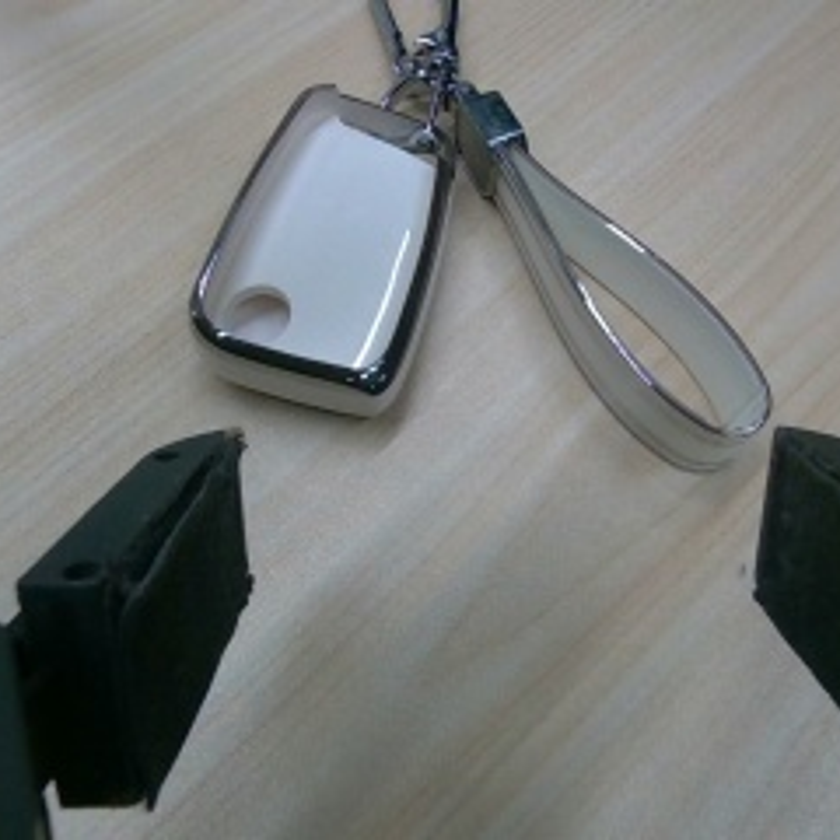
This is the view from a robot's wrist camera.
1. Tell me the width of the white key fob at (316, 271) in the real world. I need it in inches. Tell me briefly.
For the white key fob at (316, 271), the width is 1.6 in.
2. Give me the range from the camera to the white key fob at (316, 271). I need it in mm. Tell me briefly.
The depth of the white key fob at (316, 271) is 144 mm.
